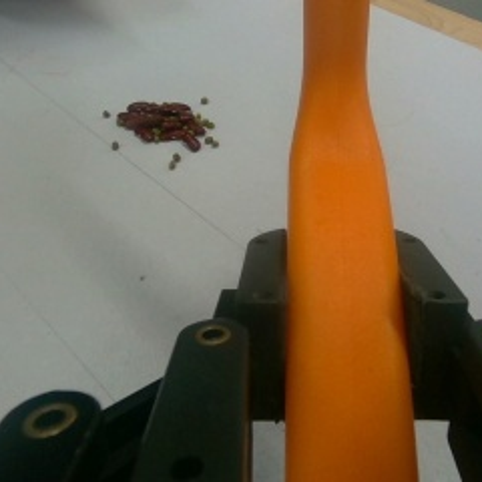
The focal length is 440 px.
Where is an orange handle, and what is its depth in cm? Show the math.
Location: (340, 250)
Endpoints: (288, 241), (396, 241)
Span in pixels = 396 - 288 = 108 px
True span: about 2.3 cm
Distance from the camera = focal length * true span / span in pixels = 440 * 2.3 / 108 = 9.4 cm
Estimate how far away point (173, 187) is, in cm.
25.7
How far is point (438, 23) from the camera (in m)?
0.450
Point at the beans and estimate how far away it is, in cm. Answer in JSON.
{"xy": [163, 121], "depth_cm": 28.9}
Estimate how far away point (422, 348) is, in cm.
7.8
